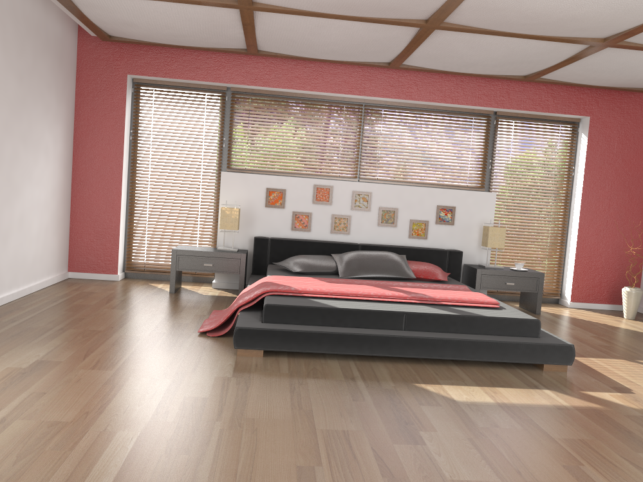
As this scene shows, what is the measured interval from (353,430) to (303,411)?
0.94 feet

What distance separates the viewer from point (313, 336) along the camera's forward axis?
353 centimetres

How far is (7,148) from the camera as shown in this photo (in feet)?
14.3

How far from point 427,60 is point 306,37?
1245 mm

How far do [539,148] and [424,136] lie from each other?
134 cm

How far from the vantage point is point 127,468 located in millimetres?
2039

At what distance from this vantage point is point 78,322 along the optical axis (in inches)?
160

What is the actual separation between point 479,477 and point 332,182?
407 centimetres

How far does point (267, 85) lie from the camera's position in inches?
231

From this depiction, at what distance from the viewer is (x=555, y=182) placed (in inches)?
252

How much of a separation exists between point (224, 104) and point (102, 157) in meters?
1.37

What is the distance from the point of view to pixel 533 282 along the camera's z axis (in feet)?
18.8

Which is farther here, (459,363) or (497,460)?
(459,363)

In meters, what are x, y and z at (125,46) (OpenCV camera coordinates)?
(-1.97, -1.96, 5.73)

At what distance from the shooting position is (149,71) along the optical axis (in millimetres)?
5770

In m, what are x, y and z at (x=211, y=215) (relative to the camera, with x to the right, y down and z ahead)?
(-1.18, -0.27, 6.11)

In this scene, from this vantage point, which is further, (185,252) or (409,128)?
(409,128)

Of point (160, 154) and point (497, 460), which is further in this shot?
point (160, 154)

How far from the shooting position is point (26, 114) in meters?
4.65

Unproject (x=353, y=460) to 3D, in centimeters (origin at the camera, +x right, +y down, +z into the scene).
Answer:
(12, 86, 223)

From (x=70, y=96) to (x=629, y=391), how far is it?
5356 mm

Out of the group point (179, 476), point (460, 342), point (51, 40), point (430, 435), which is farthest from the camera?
point (51, 40)

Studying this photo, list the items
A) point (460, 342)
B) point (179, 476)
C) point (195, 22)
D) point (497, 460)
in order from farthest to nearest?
point (195, 22) → point (460, 342) → point (497, 460) → point (179, 476)
